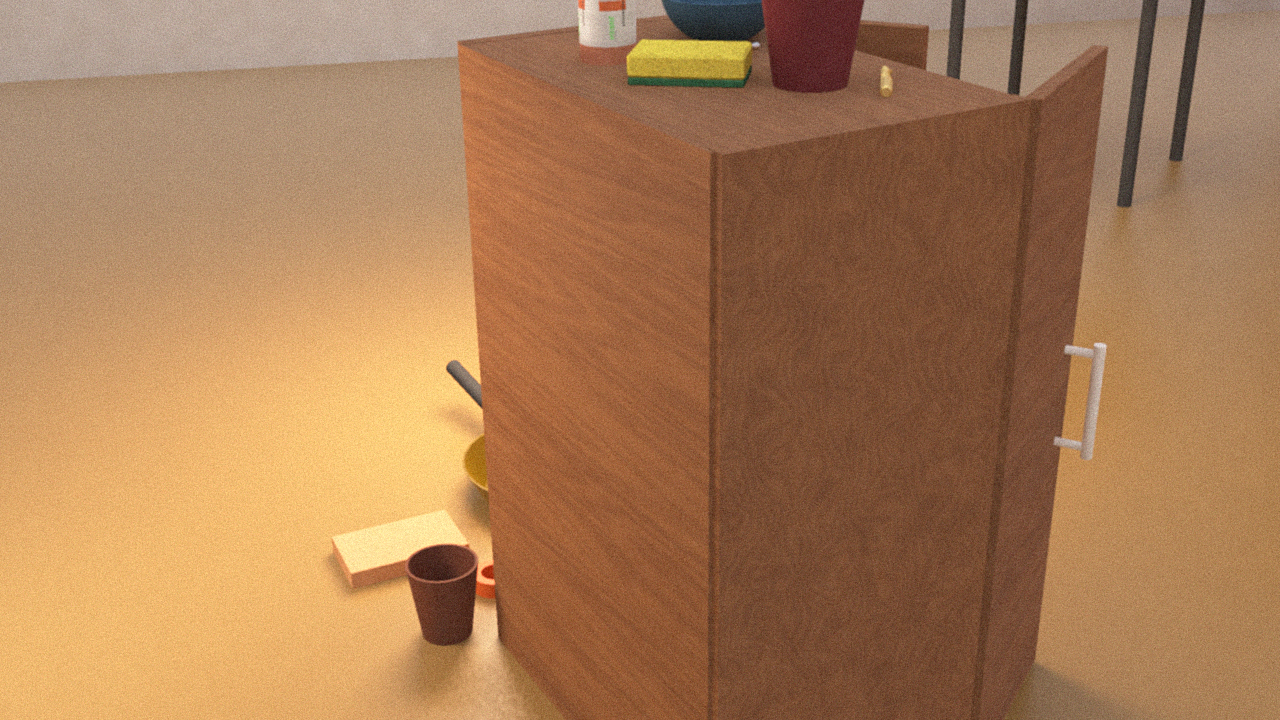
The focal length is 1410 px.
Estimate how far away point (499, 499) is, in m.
1.419
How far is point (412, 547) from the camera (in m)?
1.647
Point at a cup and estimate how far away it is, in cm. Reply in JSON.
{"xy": [444, 599], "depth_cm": 147.2}
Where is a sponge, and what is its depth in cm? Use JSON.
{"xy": [690, 63], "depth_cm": 108.3}
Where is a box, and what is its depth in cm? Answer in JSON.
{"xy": [391, 546], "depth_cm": 165.0}
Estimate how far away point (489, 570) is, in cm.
161.7
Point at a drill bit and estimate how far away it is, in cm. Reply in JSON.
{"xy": [886, 82], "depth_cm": 105.6}
